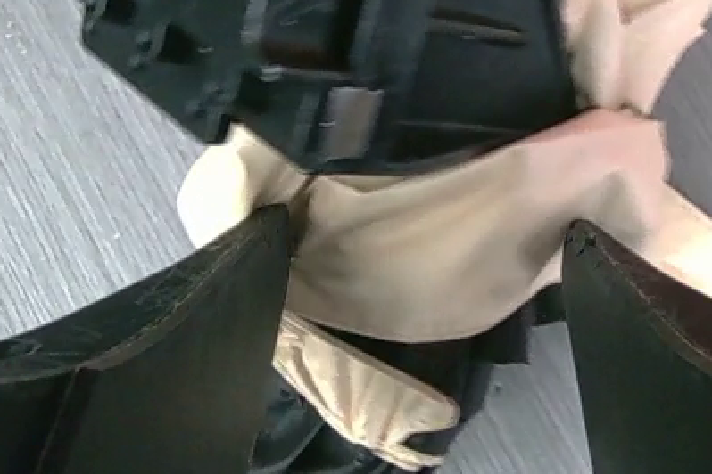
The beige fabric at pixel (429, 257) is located 0.6 in from the end effector's fingertips.
